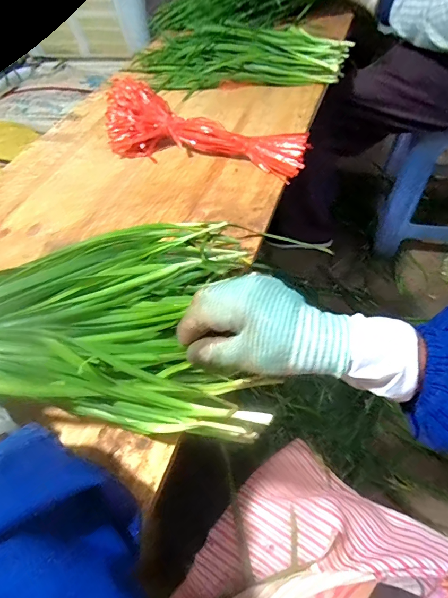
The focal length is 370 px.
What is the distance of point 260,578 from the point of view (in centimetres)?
36.2

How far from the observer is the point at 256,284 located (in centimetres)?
28.2

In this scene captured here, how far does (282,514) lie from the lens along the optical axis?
1.259 feet

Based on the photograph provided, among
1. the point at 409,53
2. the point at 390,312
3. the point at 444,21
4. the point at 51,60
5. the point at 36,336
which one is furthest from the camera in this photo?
the point at 51,60

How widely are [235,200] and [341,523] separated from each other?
39.5 cm

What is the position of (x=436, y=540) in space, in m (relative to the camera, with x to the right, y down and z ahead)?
(0.212, 0.240, 0.369)

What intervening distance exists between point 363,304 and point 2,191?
3.237ft

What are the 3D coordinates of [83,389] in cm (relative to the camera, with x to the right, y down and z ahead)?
(-10.9, 7.0, 28.6)

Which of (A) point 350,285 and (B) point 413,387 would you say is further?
(A) point 350,285

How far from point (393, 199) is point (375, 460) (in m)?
0.782

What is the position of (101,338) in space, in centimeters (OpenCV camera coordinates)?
(-10.1, 3.2, 30.5)

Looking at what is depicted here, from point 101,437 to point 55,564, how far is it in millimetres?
111

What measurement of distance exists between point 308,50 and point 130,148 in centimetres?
39.0

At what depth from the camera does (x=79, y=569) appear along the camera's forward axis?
0.212 m

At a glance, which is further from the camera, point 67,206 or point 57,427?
point 67,206

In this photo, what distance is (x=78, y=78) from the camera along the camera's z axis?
143.0cm

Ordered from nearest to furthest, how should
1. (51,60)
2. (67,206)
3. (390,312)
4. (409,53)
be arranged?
(67,206)
(409,53)
(390,312)
(51,60)

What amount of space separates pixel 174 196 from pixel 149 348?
0.275 meters

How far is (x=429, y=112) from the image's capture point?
0.895 meters

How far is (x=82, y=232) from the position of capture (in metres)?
0.487

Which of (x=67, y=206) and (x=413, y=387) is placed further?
(x=67, y=206)

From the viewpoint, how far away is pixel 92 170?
1.904ft

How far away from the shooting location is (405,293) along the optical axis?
3.934 feet
